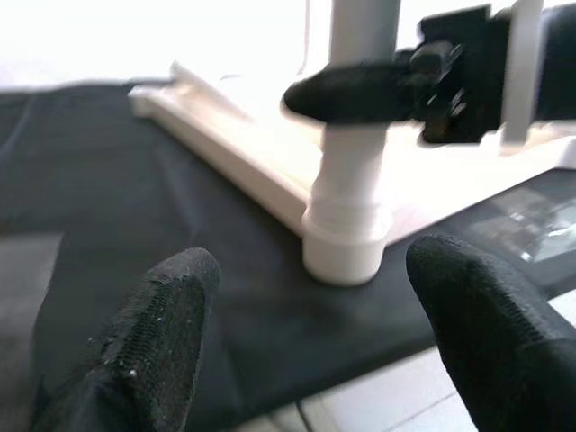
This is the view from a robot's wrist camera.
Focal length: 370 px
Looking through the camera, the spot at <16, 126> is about 476 mm away.
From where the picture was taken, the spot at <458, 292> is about 76 mm away.
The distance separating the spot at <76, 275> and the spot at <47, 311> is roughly 33 mm.
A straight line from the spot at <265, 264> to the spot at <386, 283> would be 88 mm long.
